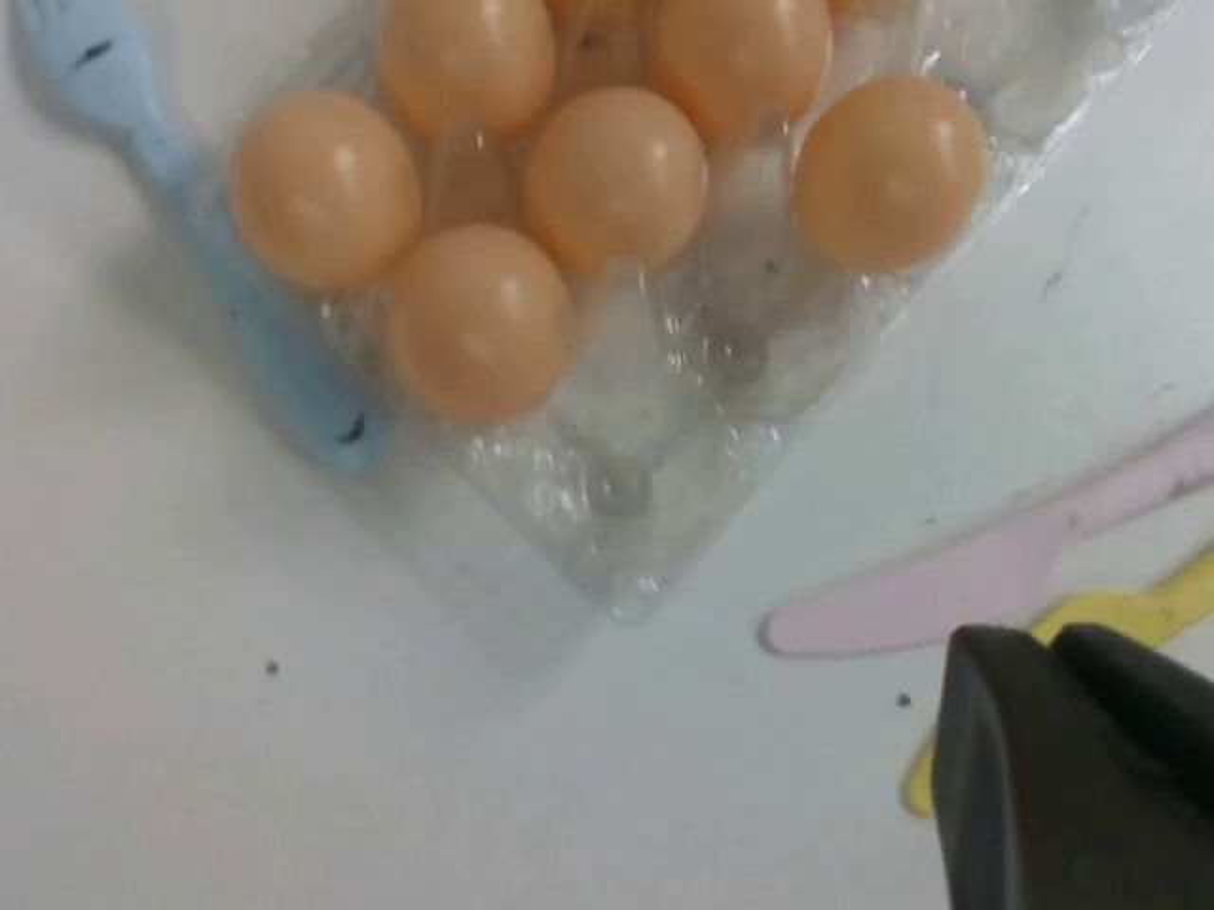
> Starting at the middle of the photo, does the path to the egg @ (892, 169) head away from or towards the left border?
away from
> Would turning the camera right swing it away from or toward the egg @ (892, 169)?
toward
